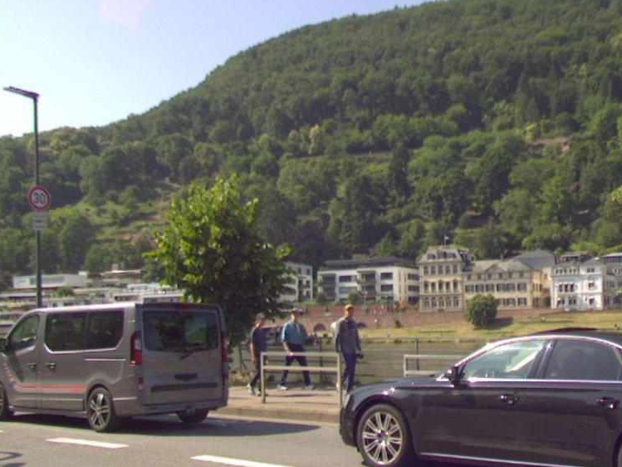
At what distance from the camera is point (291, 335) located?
17783 mm

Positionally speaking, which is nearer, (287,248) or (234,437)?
(234,437)

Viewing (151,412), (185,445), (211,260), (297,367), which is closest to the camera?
(185,445)

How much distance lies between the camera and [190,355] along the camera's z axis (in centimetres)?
1264

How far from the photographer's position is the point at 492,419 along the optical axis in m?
7.67

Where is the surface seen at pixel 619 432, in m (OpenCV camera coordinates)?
(2.66, 1.66, 6.80)

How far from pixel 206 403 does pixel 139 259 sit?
281 inches

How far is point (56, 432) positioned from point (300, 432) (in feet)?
12.8

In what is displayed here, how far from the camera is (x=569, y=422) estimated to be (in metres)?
7.07

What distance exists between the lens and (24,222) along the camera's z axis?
21.5m

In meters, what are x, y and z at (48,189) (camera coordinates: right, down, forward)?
(-6.52, -1.03, 21.76)

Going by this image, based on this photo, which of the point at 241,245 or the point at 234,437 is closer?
the point at 234,437

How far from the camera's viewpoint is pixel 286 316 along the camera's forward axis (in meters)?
17.8

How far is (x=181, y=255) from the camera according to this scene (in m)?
19.8

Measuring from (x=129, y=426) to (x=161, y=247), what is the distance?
788cm

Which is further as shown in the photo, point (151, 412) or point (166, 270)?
point (166, 270)

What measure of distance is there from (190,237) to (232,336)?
6.34 m

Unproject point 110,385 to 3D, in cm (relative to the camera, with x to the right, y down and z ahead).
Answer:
(-295, 220, 1247)

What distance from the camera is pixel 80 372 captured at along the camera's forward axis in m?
13.1

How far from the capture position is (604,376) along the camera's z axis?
8.10m

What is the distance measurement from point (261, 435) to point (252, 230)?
8.25 m

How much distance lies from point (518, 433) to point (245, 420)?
25.8 ft

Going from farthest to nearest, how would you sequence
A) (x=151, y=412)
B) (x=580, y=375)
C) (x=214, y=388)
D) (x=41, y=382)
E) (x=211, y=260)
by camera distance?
(x=211, y=260)
(x=41, y=382)
(x=214, y=388)
(x=151, y=412)
(x=580, y=375)
